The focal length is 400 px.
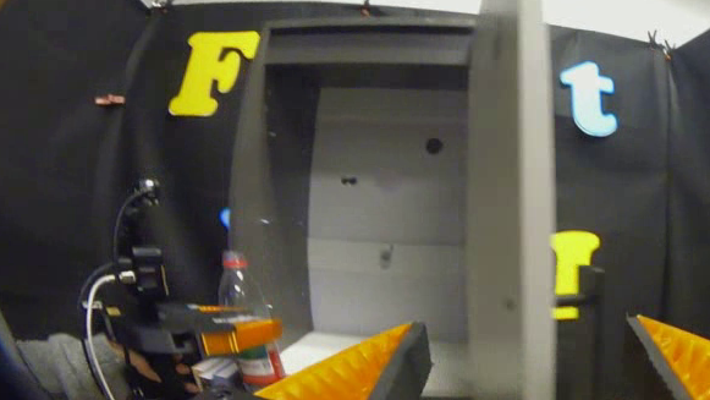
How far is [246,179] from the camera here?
575 mm

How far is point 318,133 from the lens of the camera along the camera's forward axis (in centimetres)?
83.3

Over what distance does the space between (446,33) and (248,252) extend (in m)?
0.468

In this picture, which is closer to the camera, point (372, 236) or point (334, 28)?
point (334, 28)

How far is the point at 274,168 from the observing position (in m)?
0.666

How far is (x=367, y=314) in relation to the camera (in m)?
0.785

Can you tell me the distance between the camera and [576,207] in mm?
929

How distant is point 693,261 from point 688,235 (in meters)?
0.091

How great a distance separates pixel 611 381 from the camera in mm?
864

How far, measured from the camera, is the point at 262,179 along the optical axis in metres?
0.625

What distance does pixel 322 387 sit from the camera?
113mm

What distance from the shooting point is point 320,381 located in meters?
0.116

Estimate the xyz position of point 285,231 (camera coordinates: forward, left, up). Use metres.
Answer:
(0.714, 0.130, -0.066)

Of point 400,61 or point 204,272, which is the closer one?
point 400,61

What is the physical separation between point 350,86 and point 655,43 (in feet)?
3.458

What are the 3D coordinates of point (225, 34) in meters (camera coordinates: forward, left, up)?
(1.078, 0.446, 0.524)

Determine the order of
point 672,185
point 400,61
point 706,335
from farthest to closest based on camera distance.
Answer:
point 672,185 → point 706,335 → point 400,61

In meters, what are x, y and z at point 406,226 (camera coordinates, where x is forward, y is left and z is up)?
(0.781, -0.101, -0.060)

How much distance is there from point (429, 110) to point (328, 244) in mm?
375

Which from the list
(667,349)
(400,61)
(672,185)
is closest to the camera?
(667,349)

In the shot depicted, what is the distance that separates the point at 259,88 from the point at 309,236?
1.198ft

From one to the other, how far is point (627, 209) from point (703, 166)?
275 mm

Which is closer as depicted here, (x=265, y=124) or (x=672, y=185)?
(x=265, y=124)
